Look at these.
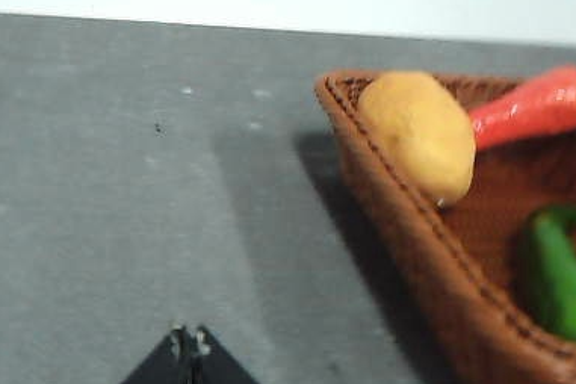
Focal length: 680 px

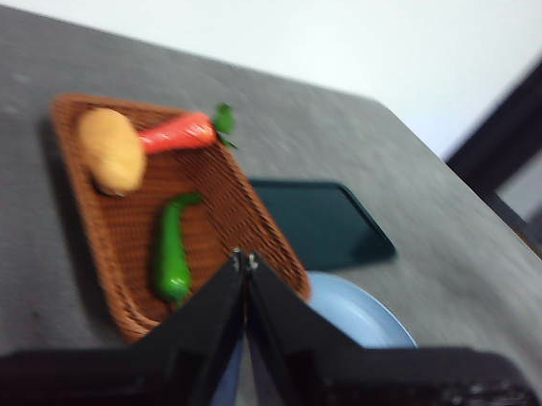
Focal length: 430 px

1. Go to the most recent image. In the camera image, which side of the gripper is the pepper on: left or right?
left
